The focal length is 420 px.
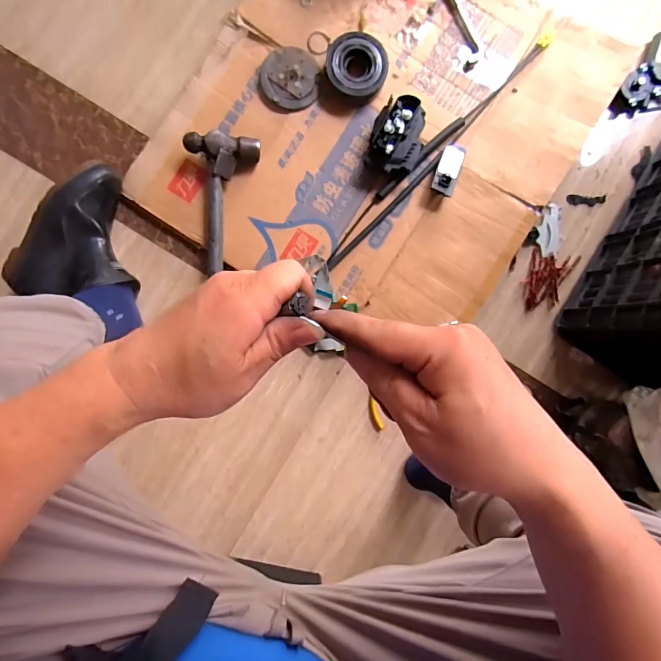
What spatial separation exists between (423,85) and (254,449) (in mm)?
706

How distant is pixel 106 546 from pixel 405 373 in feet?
0.95

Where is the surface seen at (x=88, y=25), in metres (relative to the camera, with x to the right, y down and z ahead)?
(-0.427, -0.538, 0.741)

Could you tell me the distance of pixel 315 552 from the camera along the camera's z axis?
0.75m

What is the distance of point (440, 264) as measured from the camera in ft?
2.38

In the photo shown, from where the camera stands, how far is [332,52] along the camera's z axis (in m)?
0.69

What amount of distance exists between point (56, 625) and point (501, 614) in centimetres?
34.1

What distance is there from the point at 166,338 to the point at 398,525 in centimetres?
65.6

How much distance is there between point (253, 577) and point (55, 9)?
965 millimetres

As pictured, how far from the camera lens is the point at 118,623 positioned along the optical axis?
33.9 cm

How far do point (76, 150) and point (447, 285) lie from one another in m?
0.68

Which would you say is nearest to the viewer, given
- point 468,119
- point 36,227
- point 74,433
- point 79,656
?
point 74,433

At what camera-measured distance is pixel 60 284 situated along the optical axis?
663 mm

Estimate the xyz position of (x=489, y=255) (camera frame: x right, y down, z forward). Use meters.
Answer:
(0.275, -0.130, 0.724)

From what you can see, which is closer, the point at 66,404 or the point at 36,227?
the point at 66,404

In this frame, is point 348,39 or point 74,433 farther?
point 348,39

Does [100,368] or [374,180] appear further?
[374,180]

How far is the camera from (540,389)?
2.534 ft

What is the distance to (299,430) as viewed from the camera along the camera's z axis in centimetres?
74.2

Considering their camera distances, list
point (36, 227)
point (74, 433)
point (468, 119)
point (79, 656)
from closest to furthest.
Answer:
point (74, 433)
point (79, 656)
point (36, 227)
point (468, 119)

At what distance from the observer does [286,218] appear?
2.381 ft

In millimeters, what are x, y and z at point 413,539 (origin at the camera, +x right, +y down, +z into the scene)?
(150, 375, 756)

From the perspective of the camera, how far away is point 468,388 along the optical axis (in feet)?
0.64
